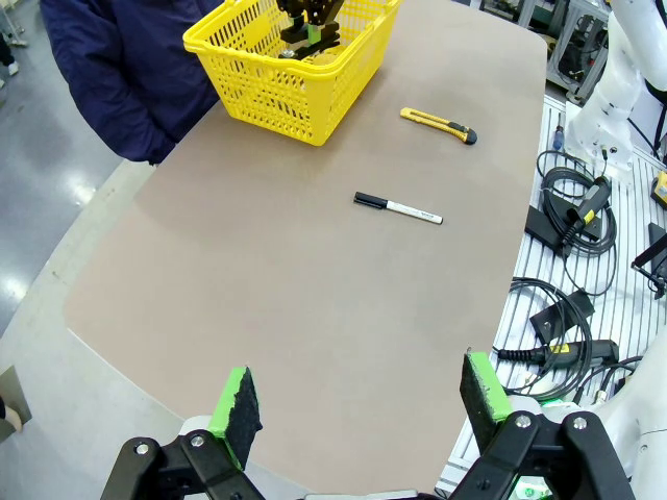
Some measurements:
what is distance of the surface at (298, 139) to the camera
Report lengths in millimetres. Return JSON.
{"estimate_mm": 617}
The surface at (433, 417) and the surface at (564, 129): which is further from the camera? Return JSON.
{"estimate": "surface at (564, 129)"}
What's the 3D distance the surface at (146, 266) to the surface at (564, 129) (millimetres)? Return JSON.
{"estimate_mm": 1030}
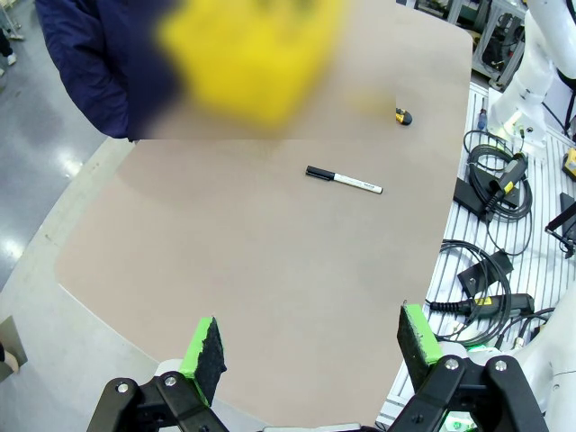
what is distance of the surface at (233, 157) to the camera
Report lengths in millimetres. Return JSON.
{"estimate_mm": 581}
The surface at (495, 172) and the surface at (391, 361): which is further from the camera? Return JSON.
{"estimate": "surface at (495, 172)"}
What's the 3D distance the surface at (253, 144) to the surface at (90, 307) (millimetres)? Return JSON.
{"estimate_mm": 409}
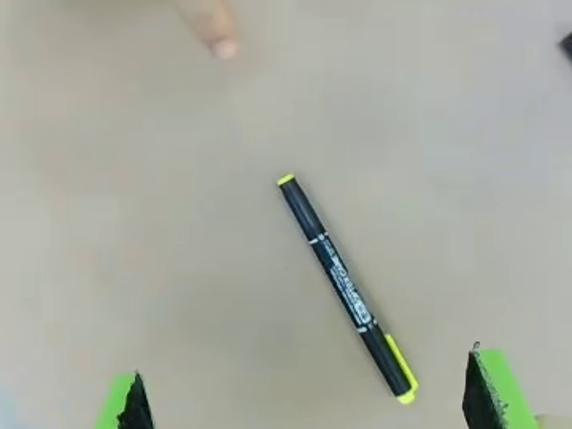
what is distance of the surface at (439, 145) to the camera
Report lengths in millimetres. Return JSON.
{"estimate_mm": 281}
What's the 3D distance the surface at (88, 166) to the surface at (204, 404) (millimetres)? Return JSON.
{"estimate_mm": 148}
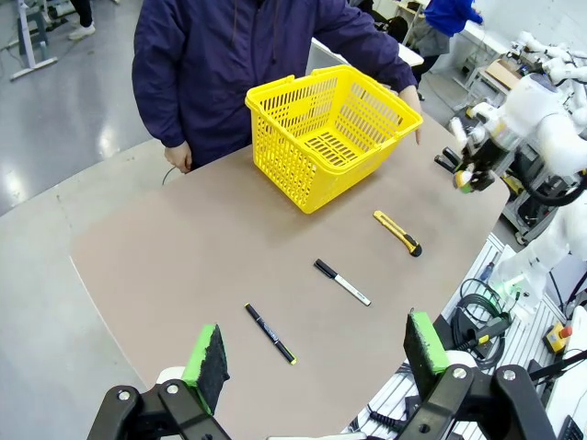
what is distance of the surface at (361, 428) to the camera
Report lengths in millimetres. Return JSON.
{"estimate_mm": 614}
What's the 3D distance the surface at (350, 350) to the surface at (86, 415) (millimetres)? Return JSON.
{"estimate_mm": 1184}
